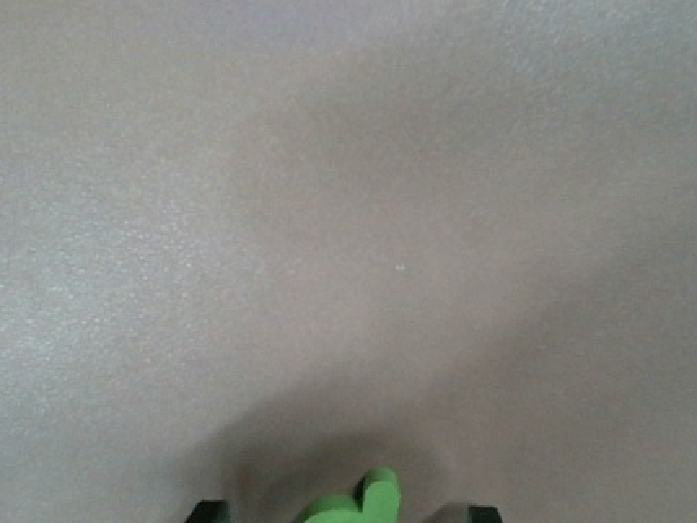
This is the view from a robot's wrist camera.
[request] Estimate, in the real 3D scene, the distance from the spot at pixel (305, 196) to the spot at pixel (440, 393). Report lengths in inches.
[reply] 2.2 inches
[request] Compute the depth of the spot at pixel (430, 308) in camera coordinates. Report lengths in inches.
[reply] 5.9 inches
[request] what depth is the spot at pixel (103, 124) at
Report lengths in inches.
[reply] 5.8 inches
